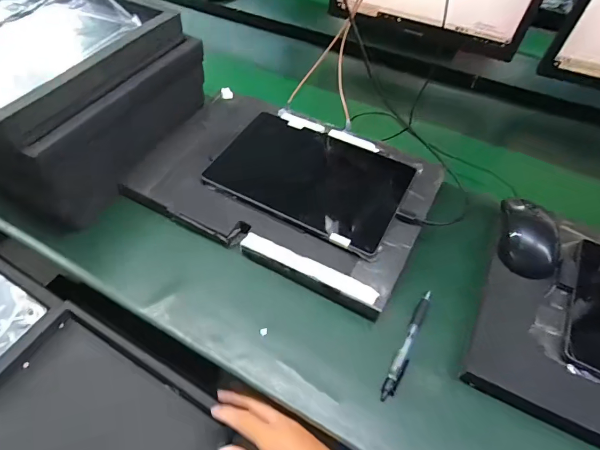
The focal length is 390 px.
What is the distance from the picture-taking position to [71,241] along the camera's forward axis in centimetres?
49.1

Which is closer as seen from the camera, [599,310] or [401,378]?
[401,378]

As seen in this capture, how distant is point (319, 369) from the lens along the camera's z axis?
43.5 centimetres

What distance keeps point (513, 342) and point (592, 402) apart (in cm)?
7.8

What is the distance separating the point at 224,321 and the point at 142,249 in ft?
0.483

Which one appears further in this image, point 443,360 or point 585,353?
point 585,353

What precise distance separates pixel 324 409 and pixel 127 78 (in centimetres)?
45.6

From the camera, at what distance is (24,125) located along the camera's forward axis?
15.16 inches

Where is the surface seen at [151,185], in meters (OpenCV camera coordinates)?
(-0.206, -0.054, 0.523)

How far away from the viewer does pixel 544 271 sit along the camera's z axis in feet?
1.583

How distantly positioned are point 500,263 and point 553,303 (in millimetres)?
66

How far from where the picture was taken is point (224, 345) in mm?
432

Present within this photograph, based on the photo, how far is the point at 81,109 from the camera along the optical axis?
43.9 cm

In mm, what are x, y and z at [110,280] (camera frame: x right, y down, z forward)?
(-238, 69, 471)

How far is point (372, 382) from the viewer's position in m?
0.428

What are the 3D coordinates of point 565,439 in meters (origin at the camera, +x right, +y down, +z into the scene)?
(0.243, 0.199, 0.389)

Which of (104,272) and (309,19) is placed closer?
(104,272)

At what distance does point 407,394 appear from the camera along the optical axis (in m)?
0.416

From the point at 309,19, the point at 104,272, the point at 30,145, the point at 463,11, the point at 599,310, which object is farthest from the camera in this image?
the point at 309,19

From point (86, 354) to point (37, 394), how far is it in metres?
0.076

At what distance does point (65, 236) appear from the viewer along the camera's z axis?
1.620 ft

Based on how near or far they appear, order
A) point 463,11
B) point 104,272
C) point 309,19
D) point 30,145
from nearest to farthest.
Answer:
point 30,145, point 104,272, point 463,11, point 309,19

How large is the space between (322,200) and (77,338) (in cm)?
39.8
